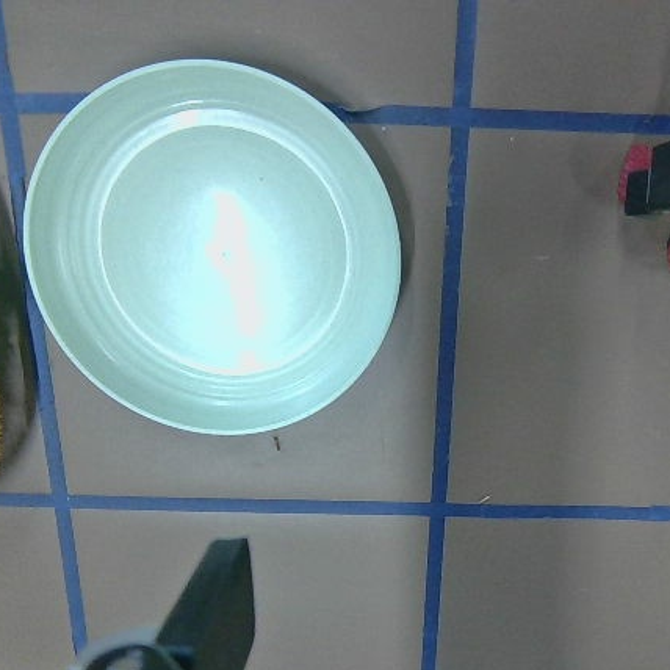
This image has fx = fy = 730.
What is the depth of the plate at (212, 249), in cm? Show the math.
Actual size ~ 19.4 cm
Edge pixels: (24, 246), (398, 246)
Size in pixels = 398 - 24 = 374 px
Distance = focal length * actual size / size in pixels = 730 * 19.4 / 374 = 37.9 cm
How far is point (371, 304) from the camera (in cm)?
40.3
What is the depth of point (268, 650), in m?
0.51
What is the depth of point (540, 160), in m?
0.40
